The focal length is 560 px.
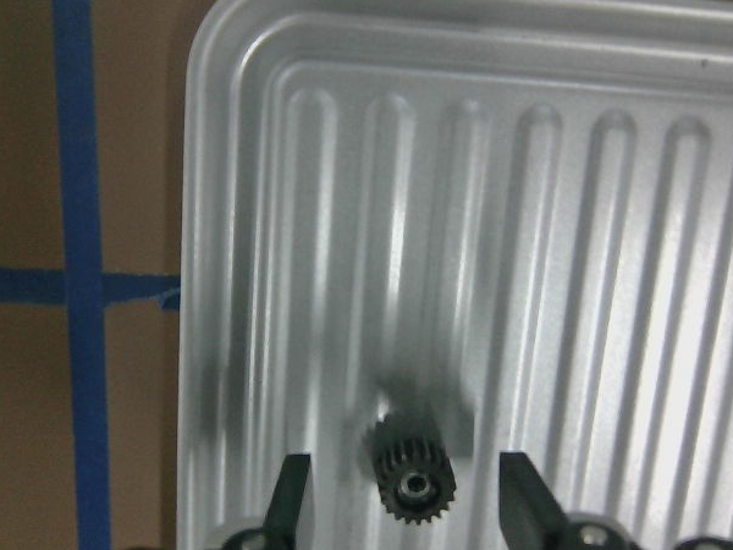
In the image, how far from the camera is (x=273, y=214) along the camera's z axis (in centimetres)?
15.3

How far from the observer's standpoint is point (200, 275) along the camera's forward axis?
15.3cm

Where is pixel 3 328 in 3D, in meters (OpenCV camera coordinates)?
(-0.102, 0.015, 0.157)

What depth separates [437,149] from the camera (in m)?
0.151

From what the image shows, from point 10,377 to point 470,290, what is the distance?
0.133 m

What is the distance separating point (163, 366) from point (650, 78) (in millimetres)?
155

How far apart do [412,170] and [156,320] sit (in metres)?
0.082

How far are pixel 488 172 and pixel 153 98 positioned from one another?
9.1cm

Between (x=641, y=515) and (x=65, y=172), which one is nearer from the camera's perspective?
(x=65, y=172)

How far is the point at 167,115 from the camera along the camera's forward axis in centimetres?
14.9

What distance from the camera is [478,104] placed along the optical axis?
14.9 cm

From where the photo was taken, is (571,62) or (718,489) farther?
(718,489)

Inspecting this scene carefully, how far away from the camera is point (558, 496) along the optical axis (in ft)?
0.554

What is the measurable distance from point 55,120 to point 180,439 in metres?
0.093

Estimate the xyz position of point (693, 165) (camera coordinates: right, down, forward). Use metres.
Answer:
(0.089, -0.030, 0.154)

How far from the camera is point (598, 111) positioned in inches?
5.93

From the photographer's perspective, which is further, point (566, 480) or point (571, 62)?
point (566, 480)

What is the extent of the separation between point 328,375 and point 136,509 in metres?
0.071

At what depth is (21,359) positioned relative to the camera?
15.9 cm

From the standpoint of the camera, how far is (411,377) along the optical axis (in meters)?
0.162

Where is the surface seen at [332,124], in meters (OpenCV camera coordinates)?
(-0.009, -0.040, 0.149)
